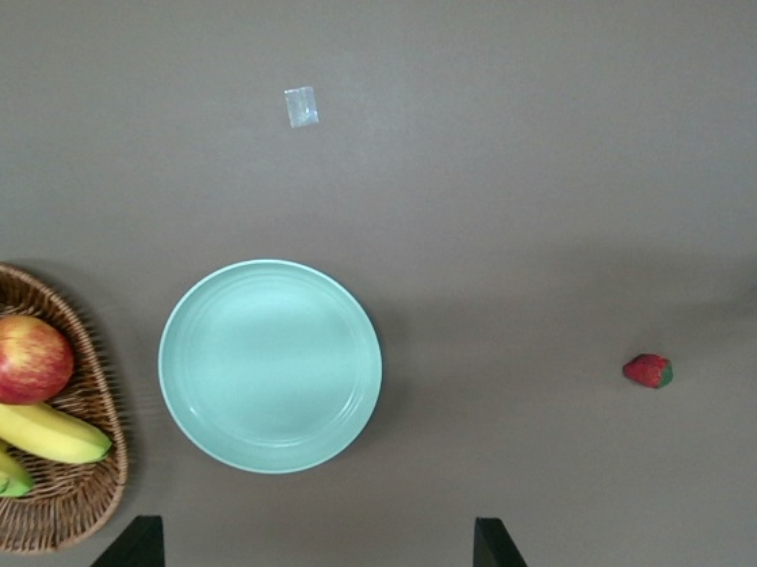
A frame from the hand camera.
Query: Operator question: how far should I jog the arm left/right and up/down to center on the mint-green plate at pixel x=272, y=359? (Unit: cm)
Result: 6.4 centimetres left and 0.8 centimetres up, roughly.
Query: Give the along-axis distance from the fingertip plane to the brown wicker basket at pixel x=73, y=500. (Unit: cm)
Result: Roughly 32.9 centimetres.
Query: If I wanted my jaws lined up with the apple at pixel x=19, y=359, how far would I slide sideways? (Unit: cm)
Result: Estimate: 25.1 centimetres left.
Query: According to the camera on the gripper, do we move up or down to point at the apple at pixel x=19, y=359?
Result: Shift up, then it points at the apple at pixel x=19, y=359.
Query: what sideways move puts the gripper in line with the brown wicker basket at pixel x=73, y=500? (Unit: cm)
Result: My estimate is 26.1 centimetres left.
Query: How far forward must the end effector still travel before its fingertips draw even with the mint-green plate at pixel x=272, y=359? (Unit: cm)
Result: 32.1 centimetres along the approach axis.
